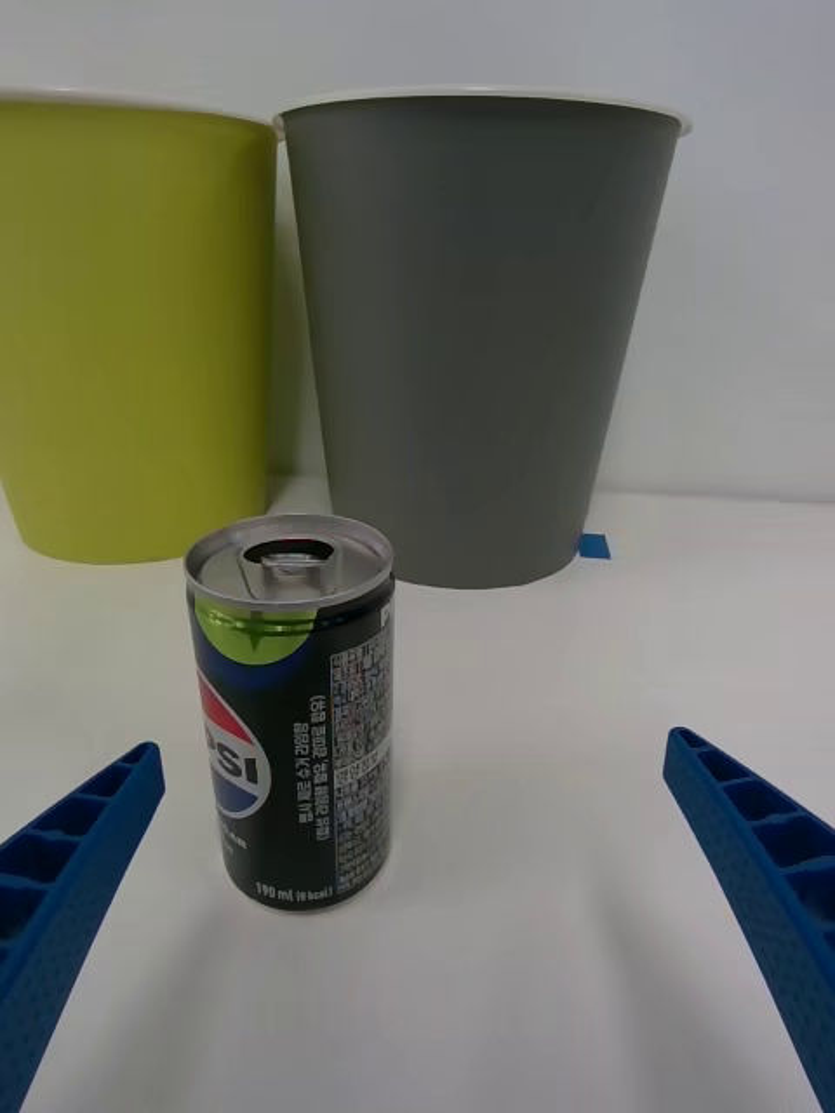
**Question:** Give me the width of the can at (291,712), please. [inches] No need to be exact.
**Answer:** 2 inches

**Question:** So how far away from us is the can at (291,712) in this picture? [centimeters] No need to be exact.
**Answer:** 16 centimeters

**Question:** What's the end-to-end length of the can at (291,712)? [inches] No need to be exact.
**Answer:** 4 inches

